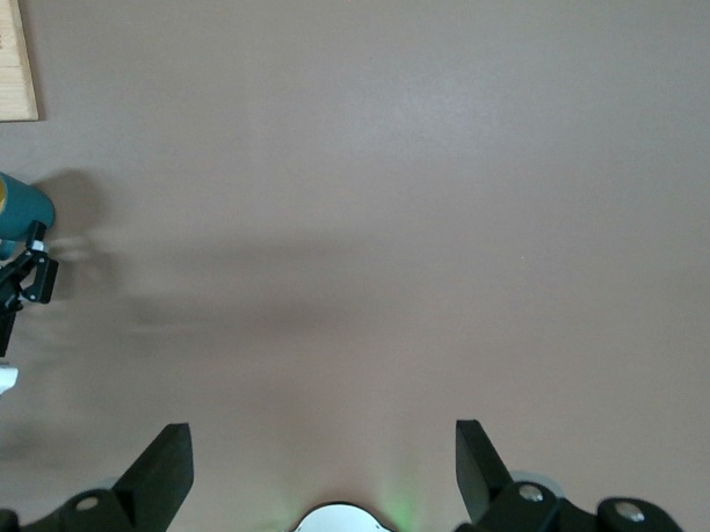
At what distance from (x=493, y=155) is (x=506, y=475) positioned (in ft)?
1.764

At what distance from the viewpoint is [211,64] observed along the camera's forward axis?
57.1 cm

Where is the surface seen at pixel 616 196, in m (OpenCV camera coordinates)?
(0.355, -0.094, 0.605)

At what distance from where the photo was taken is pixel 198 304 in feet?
2.110

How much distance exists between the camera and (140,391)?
674 millimetres

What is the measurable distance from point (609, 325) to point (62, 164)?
2.614 feet

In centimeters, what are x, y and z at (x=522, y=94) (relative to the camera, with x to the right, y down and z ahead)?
(21.6, -22.2, 57.6)

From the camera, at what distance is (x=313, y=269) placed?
0.631 meters

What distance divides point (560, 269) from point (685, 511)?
1.524 ft

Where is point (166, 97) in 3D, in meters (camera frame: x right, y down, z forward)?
(-0.246, -0.219, 0.581)

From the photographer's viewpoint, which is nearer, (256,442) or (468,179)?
(468,179)

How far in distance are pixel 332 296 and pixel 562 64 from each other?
428mm

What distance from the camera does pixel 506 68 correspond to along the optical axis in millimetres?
570

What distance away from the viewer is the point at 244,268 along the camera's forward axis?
2.069 ft

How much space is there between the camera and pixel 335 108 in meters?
0.582

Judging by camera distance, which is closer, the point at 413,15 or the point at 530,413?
the point at 413,15

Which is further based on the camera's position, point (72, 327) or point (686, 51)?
point (72, 327)

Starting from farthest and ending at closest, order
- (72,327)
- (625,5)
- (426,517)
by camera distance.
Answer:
(426,517), (72,327), (625,5)

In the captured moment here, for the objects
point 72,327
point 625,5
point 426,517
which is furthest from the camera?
point 426,517

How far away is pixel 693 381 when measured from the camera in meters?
0.664

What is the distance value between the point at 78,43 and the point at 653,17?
0.725m

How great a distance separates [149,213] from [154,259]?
0.064 metres

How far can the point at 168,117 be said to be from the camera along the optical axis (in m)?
0.586
